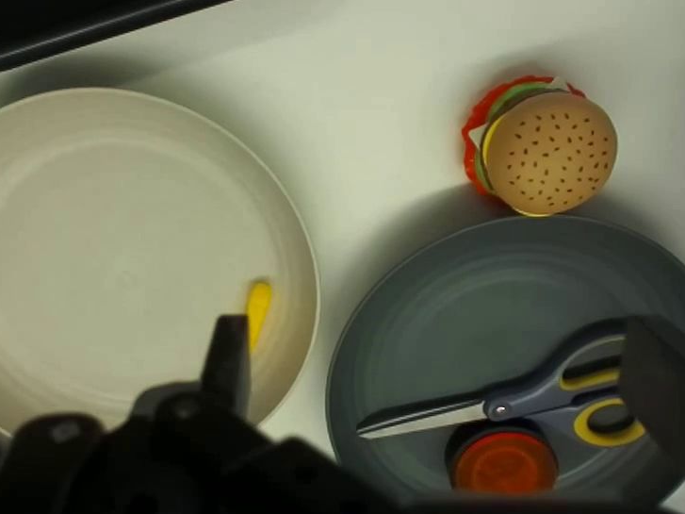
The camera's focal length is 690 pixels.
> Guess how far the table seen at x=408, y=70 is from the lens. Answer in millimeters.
The camera is 407mm from the table seen at x=408, y=70.
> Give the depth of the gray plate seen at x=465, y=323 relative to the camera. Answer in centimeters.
It's about 45.6cm away.
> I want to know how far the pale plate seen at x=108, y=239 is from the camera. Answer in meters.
0.429m from the camera.
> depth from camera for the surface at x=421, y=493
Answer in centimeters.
The surface at x=421, y=493 sits about 49.7cm away.
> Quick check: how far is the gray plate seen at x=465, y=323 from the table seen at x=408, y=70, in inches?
Around 6.5in.
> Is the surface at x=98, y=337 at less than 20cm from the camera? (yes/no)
No.
